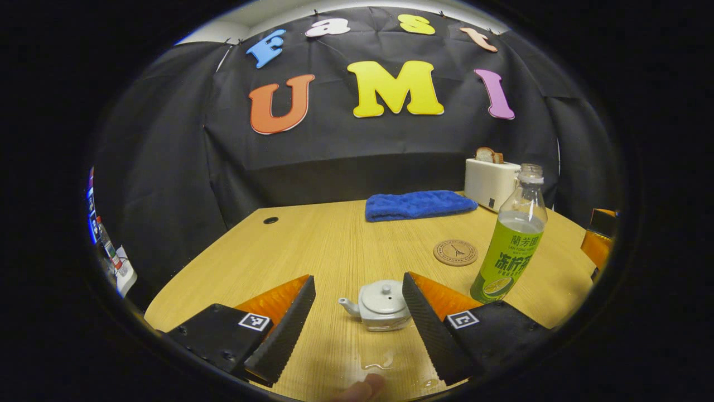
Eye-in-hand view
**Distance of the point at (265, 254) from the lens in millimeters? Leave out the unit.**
338

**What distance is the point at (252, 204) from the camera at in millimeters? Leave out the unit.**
666

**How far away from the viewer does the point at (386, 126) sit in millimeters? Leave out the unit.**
564

